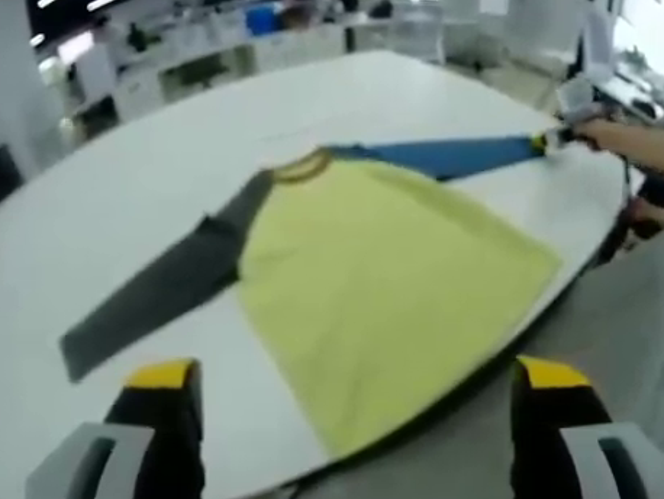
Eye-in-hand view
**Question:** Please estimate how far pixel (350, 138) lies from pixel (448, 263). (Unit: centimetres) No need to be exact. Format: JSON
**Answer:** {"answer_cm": 36}

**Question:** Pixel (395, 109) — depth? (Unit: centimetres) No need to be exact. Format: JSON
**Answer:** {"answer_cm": 69}

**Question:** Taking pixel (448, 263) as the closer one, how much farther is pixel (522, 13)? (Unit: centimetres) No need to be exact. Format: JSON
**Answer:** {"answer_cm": 267}

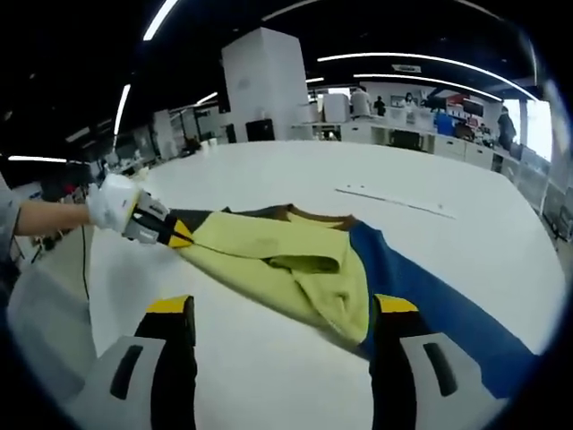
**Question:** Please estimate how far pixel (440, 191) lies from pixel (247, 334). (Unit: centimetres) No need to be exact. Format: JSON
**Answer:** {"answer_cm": 52}

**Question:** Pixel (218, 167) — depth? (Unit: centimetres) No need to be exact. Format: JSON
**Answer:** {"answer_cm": 80}

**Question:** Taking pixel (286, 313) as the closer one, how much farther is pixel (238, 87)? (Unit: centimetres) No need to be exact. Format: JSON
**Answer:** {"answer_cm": 246}

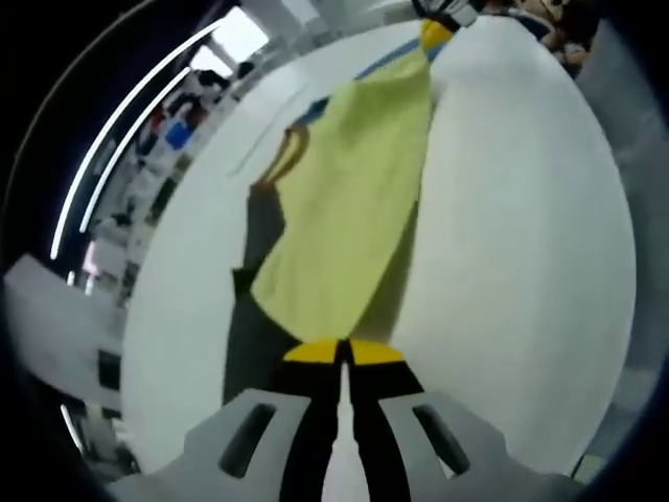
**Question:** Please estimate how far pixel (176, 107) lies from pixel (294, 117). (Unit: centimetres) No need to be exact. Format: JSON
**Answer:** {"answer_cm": 499}

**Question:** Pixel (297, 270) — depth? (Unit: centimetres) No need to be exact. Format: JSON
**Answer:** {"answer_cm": 18}

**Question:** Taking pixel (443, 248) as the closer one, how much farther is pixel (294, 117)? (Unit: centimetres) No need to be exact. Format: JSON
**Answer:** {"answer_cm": 23}

